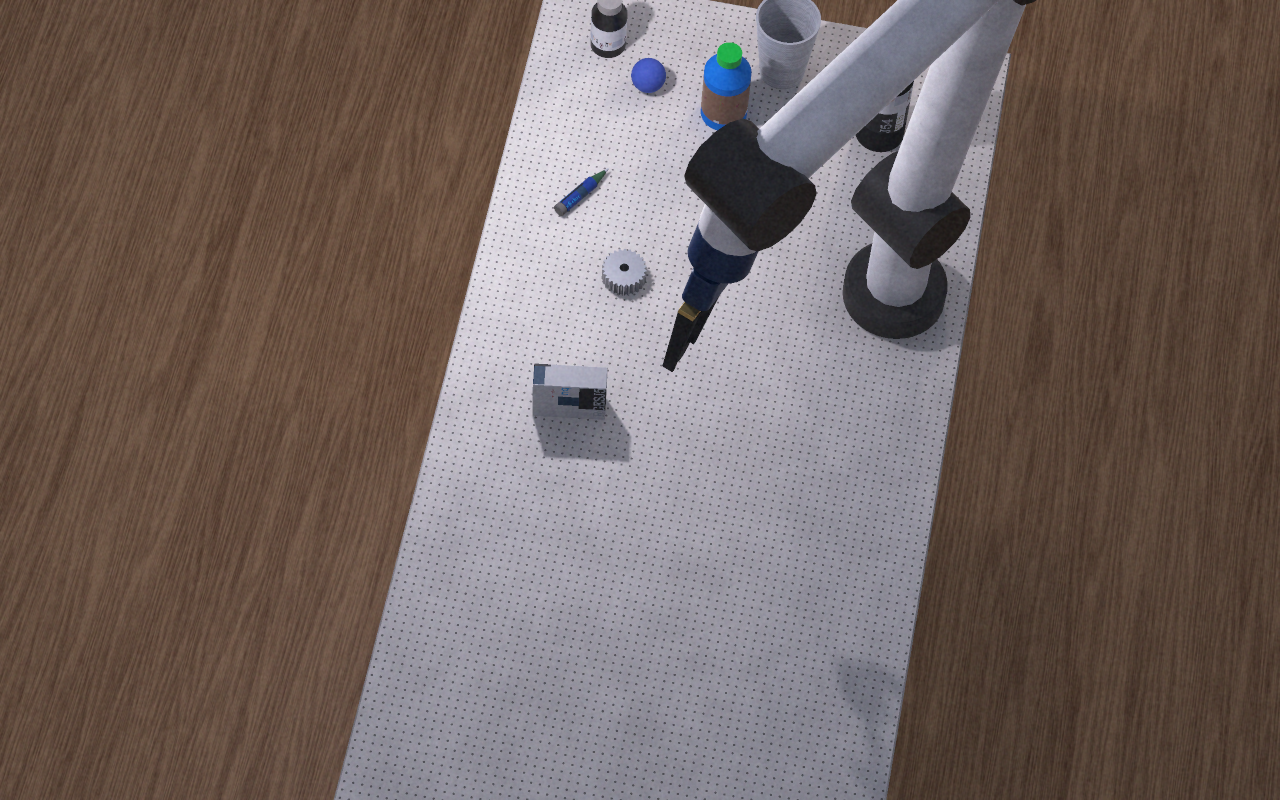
What's the depth to the gear at (624, 272), in feet? A rough figure will do.

Along the camera's viewing axis, the gear at (624, 272) is 12 ft out.

What's the camera's distance to the box at (569, 391), in feet? A rough figure will do.

Looking through the camera, the box at (569, 391) is about 12 ft away.

Camera distance of the ball at (648, 75), in feet? A rough figure will do.

From the viewpoint of this photo, the ball at (648, 75) is 13 ft away.

Assess if the bottle at (725, 87) is at a larger distance from the camera than the spot at pixel (725, 222). Write 1 for yes and 0 for no.

1

What is the depth value of the spot at pixel (979, 59), in feet? A rough figure will do.

In this image, the depth of the spot at pixel (979, 59) is roughly 11 ft.

